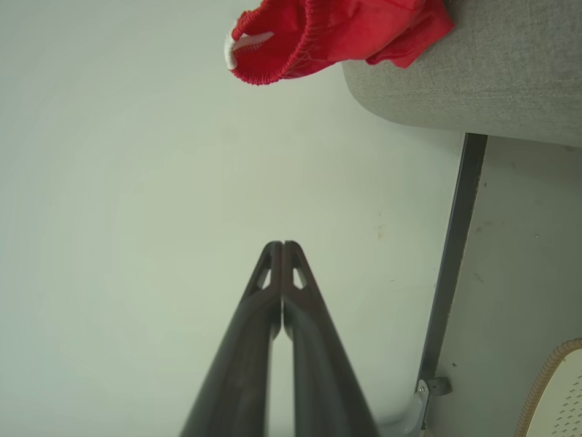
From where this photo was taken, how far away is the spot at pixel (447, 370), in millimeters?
755 mm.
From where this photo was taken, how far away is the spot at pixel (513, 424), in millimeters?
539 mm.
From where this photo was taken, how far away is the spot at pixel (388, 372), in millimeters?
801 mm.
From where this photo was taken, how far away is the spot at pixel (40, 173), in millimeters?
514 mm.
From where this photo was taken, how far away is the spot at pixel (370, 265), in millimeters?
664 mm.
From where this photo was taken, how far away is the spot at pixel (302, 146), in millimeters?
551 mm.
